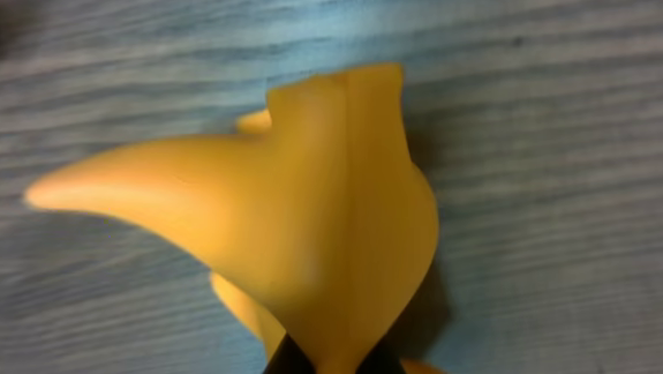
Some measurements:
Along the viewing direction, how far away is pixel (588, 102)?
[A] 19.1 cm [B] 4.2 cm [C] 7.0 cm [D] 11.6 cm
[D]
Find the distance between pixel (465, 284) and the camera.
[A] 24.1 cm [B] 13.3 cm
[B]
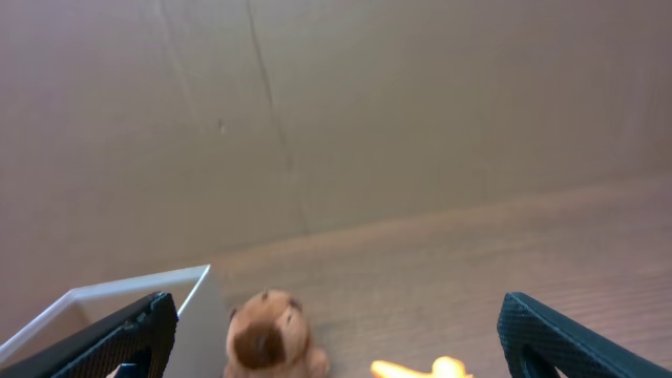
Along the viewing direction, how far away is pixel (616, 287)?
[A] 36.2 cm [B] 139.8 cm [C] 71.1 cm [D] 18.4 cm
[A]
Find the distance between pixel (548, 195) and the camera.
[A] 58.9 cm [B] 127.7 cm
[A]
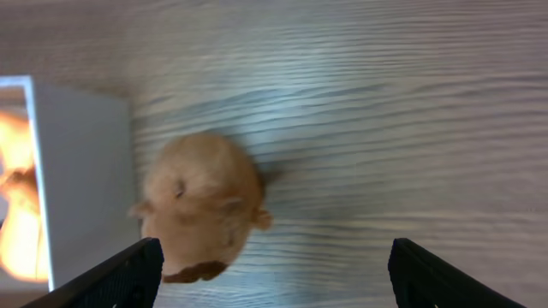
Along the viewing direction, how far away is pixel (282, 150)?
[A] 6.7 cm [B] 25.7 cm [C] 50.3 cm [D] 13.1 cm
[B]
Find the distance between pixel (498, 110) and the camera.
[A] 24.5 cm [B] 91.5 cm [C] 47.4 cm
[A]
